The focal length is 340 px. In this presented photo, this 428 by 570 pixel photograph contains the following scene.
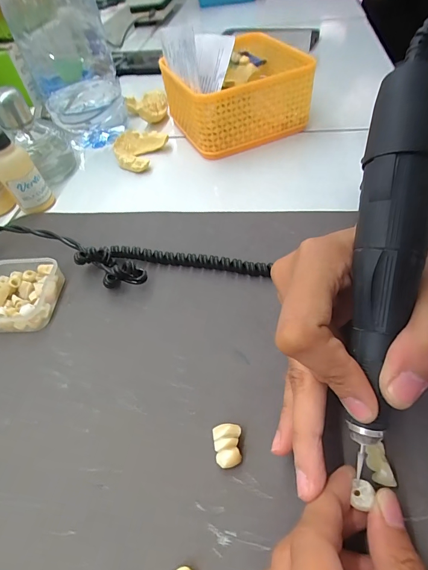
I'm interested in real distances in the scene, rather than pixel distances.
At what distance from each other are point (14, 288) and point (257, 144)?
0.884 ft

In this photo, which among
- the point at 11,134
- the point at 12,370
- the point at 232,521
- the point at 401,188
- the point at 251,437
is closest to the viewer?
the point at 401,188

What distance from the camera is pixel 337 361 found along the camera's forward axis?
0.125 meters

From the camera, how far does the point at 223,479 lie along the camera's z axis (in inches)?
6.40

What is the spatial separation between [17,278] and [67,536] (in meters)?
0.177

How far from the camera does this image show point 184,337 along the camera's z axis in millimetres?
220

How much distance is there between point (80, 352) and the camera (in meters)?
0.219

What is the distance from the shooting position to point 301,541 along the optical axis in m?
0.114

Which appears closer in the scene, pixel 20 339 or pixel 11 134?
pixel 20 339

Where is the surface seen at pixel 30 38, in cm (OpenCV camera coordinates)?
(-16.7, -22.5, 30.8)

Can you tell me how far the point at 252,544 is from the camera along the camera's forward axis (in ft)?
0.483

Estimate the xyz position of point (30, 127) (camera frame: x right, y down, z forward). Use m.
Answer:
(-0.181, -0.155, 0.334)

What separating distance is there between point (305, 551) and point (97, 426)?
0.396ft

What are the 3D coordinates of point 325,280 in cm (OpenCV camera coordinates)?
(4.5, -0.2, 13.6)

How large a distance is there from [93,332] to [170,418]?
0.272 ft

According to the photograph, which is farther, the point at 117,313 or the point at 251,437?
the point at 117,313

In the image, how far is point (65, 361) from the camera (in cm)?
21.5

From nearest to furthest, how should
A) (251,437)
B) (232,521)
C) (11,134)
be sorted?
(232,521)
(251,437)
(11,134)

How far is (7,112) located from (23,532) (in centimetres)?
33.4

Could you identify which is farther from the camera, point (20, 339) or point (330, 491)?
point (20, 339)

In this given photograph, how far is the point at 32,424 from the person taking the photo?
0.189 metres

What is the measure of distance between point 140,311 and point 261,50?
0.361m

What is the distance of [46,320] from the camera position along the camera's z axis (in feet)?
0.777
